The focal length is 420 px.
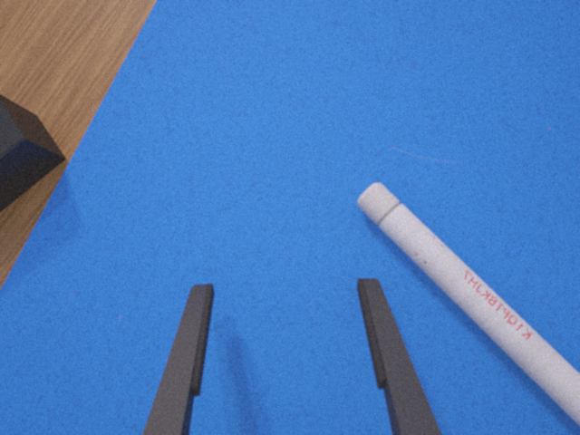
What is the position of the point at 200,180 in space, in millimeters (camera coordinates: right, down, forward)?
(-30, -12, 144)

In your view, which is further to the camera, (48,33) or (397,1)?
(48,33)

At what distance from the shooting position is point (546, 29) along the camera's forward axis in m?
0.136

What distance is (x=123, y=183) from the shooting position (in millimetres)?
148

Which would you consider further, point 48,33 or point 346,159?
point 48,33

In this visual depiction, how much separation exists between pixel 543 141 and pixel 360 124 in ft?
0.183

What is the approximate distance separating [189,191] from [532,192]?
10.8 centimetres

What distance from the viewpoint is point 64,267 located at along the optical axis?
0.145 meters

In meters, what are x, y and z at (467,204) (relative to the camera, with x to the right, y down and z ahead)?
(0.054, -0.004, 0.129)

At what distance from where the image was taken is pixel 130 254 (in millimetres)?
142

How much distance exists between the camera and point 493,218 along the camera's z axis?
0.127m

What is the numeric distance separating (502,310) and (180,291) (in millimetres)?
96

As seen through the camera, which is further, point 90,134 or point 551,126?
point 90,134

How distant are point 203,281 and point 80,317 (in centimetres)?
4.4

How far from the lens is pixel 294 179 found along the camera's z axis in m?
0.139

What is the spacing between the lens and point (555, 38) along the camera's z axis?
0.135m

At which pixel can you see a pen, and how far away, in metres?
(475, 298), 0.115 metres

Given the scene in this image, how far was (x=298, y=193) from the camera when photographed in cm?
13.8
